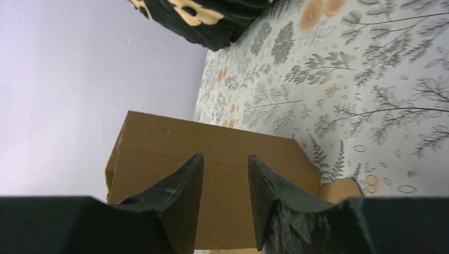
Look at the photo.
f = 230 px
Looking at the gripper, is the sheet near (329,79) off to its left or its right? -> right
What's the horizontal offset of the cardboard near (159,140) from the tool tip in this view (cm)? -> left: 5.4
If we only count the gripper's forward direction, how far is the sheet near (329,79) from the fingertips (cm)? Leave out the unit. -> 10.6
Suppose you drive the end effector forward by 6 centimeters. Would you still come up short of the cardboard near (159,140)? -> No
